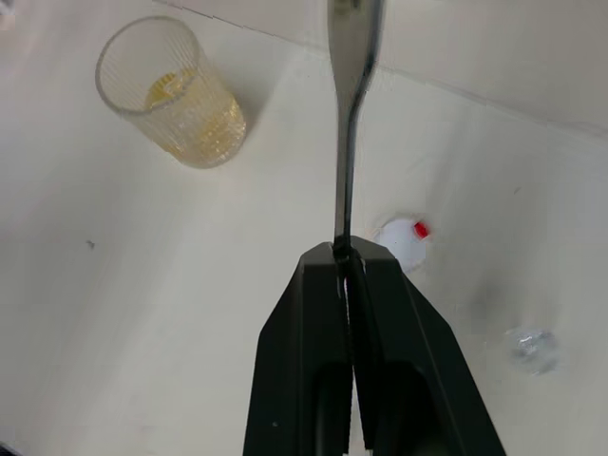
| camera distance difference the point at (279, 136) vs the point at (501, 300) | 5.0 cm |
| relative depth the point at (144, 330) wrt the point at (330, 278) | 21.6 cm |
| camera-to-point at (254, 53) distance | 32.6 cm |
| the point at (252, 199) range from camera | 29.9 cm |
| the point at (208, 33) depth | 33.6 cm |
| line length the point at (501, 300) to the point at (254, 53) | 28.2 cm |
